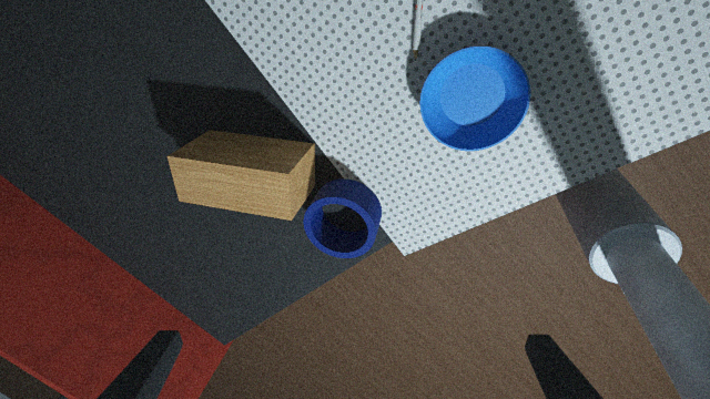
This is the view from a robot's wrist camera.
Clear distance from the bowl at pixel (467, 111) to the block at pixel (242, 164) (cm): 14
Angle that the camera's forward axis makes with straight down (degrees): 34
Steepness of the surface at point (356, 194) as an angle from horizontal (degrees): 90
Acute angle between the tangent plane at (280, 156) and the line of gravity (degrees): 0
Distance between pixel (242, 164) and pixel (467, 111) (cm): 25
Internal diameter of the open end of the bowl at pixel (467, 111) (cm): 10
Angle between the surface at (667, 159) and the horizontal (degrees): 0
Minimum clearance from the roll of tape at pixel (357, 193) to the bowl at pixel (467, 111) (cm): 12
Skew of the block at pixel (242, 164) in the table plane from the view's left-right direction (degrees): 2
